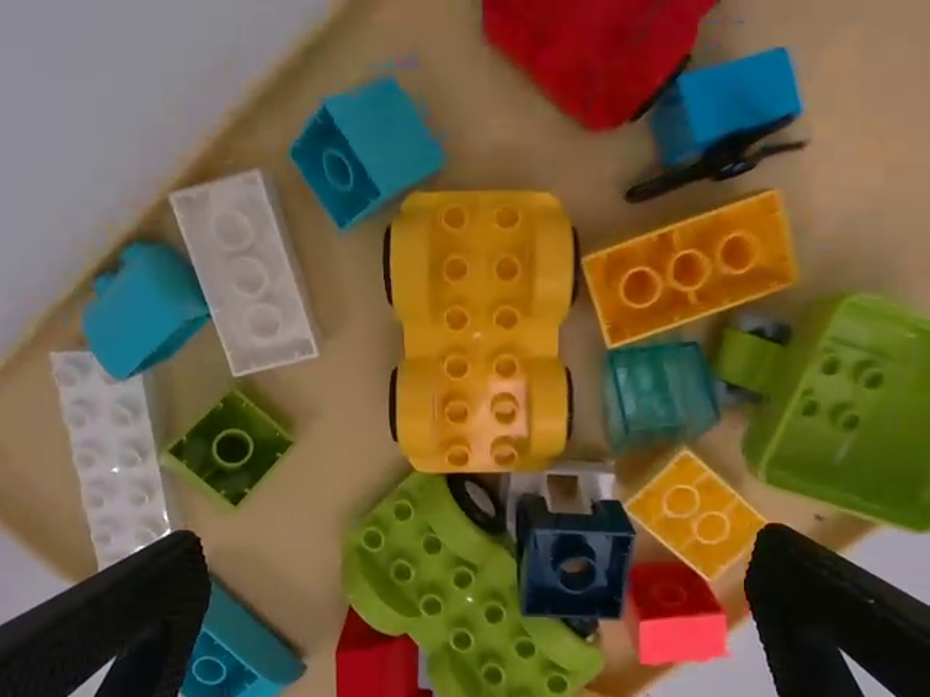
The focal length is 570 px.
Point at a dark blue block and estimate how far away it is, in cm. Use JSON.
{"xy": [573, 555], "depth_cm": 17.7}
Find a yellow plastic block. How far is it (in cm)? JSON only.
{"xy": [718, 260], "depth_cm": 18.5}
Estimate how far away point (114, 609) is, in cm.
7.1
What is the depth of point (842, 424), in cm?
19.1
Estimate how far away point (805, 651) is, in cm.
8.2
